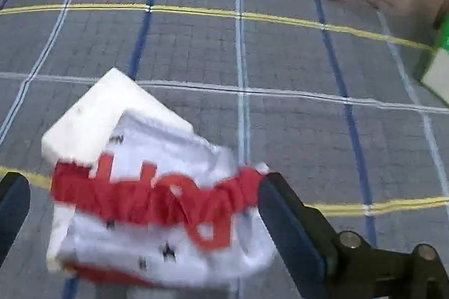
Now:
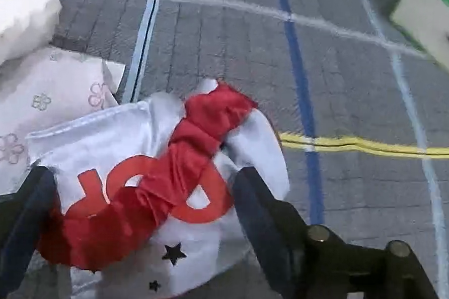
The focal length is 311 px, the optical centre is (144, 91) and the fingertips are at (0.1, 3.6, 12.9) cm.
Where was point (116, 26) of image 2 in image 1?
[218, 125]
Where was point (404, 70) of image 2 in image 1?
[434, 130]
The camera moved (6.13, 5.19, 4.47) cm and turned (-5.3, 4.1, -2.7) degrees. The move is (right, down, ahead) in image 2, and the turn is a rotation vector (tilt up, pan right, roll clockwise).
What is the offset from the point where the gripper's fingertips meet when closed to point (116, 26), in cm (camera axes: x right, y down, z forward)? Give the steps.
Same point in image 1: (218, 125)
Lens distortion: small
Without the rotation = (218, 125) rotated by (5.3, -4.1, 2.7) degrees = (193, 99)
Disparity in x = 193 - 116 = 77 px
Pixels from centre = 193 - 144 = 49 px
Depth = (focal length × move right - pixels from centre × move ahead) / disparity = (311 × 6.13 - 49 × 4.47) / 77 = (1906.43 - 219.03) / 77 = 1687.4 / 77 = 21.9 cm
Right of the camera = (x - centre x) × depth / focal length = (116 - 144) × 21.9 / 311 = -2.0 cm
Down from the camera = (y - centre y) × depth / focal length = (26 - 91) × 21.9 / 311 = -4.6 cm
Offset = (right, down, depth) - fingertips = (-2.0, -4.6, 21.9) - (0.1, 3.6, 12.9) = (-2.1, -8.2, 9.0) cm
Between the fingers? no
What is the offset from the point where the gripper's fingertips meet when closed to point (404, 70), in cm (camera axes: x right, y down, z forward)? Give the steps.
Same point in image 1: (434, 130)
Lens distortion: too large to triangulate
Estimated depth ≈ 19.4 cm
Right of the camera ≈ 22.1 cm
Down from the camera ≈ -1.8 cm
Offset = (right, down, depth) - fingertips = (22.1, -1.8, 19.4) - (0.1, 3.6, 12.9) = (22.0, -5.4, 6.5) cm
Between the fingers? no
